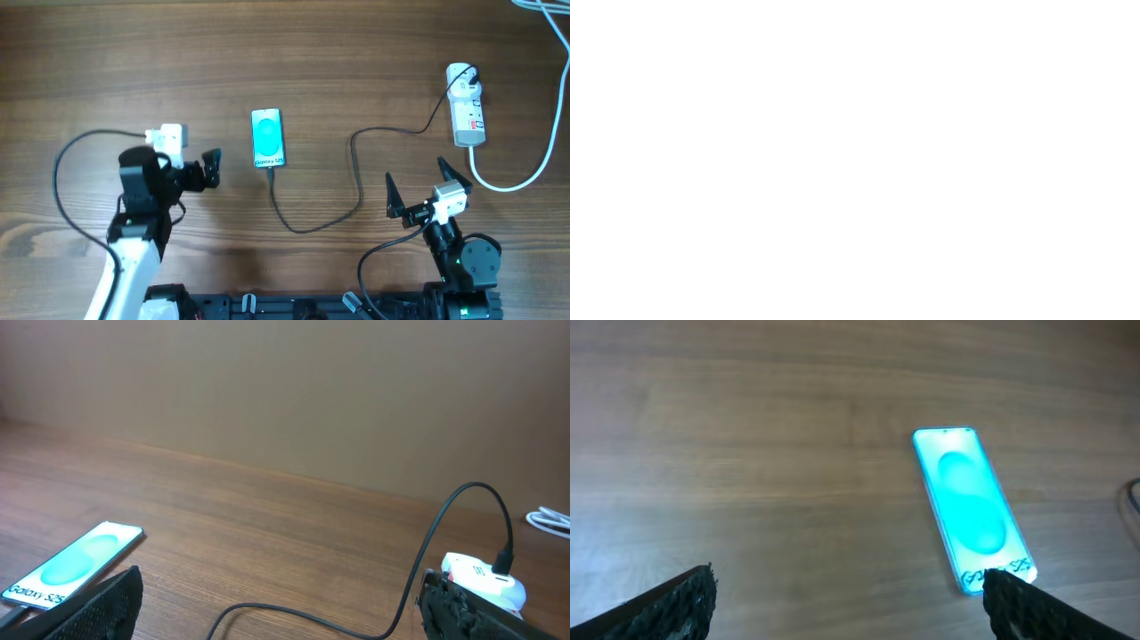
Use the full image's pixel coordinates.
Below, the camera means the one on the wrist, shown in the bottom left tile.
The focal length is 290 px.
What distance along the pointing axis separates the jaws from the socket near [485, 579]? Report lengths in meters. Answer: 0.163 m
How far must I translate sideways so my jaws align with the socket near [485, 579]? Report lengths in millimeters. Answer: 216 mm to the right
